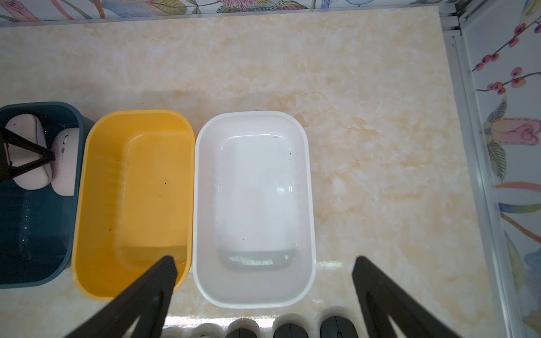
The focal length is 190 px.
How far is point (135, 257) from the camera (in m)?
0.31
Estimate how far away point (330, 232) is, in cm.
31.4
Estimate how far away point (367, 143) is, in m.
0.33
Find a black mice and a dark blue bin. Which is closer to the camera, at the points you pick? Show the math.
Black mice: at (337, 326), depth ≈ 27.7 cm
Dark blue bin: at (42, 229), depth ≈ 31.9 cm
Compare the depths: 27.7 < 31.9
Answer: black mice
